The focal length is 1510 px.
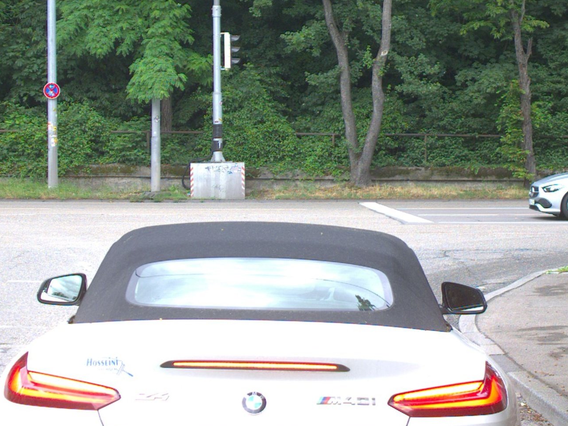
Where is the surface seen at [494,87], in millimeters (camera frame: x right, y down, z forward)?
(5626, -3334, 40444)

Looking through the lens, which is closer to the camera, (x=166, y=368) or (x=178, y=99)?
(x=166, y=368)

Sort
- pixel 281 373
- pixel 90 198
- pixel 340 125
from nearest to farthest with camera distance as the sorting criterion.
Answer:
pixel 281 373, pixel 90 198, pixel 340 125

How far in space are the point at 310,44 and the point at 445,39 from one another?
411 centimetres

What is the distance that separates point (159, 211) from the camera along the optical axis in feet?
110

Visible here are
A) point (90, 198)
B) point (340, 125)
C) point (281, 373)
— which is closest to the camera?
point (281, 373)

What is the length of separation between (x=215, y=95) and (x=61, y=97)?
4.47 metres

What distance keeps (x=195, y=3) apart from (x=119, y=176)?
6.20 m

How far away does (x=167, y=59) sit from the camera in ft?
130

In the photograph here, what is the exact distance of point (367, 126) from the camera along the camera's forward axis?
4038cm

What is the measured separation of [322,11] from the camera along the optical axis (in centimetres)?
4154

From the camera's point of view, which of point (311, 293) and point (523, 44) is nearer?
point (311, 293)

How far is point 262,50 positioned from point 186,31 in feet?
12.1

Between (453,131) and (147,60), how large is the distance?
9120mm

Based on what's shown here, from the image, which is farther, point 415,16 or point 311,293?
point 415,16

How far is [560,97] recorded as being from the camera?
135 ft

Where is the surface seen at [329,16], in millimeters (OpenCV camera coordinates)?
(1220, -5230, 40507)

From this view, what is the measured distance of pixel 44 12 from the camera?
143ft

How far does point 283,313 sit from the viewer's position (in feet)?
17.4

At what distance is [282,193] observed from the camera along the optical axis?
40185mm

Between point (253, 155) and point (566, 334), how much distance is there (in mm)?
27973

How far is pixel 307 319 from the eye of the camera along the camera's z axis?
17.3 ft

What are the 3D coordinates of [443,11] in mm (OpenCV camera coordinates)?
(4440, -5568, 41973)
